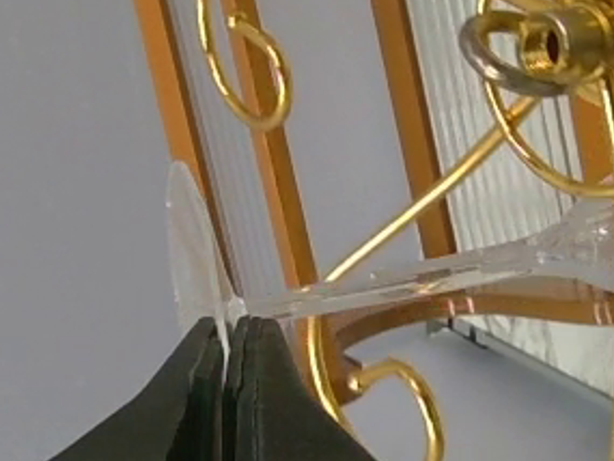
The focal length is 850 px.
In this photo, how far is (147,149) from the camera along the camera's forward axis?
61.5 cm

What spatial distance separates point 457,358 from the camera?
2.484 ft

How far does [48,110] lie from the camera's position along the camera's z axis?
0.569 m

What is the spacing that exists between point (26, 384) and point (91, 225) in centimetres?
12.6

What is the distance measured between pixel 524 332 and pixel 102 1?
404 millimetres

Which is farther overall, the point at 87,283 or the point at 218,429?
the point at 87,283

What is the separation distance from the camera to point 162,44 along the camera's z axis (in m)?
0.393

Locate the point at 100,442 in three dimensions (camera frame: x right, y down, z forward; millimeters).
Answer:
(-22, 23, 89)

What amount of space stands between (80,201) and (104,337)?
0.108 meters

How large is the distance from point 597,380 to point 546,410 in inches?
2.58

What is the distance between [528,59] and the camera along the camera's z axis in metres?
0.149

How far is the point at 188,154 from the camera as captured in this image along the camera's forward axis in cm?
40.0

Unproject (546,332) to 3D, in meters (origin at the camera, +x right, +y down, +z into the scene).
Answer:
(0.182, 0.078, 0.652)

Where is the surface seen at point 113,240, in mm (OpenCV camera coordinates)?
(-143, 7, 618)

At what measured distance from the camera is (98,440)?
90mm

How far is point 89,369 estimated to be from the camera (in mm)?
634

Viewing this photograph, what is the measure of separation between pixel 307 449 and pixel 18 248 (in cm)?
53.3

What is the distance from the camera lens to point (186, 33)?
390 mm

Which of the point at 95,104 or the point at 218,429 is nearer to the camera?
the point at 218,429

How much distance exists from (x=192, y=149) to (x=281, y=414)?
1.013ft
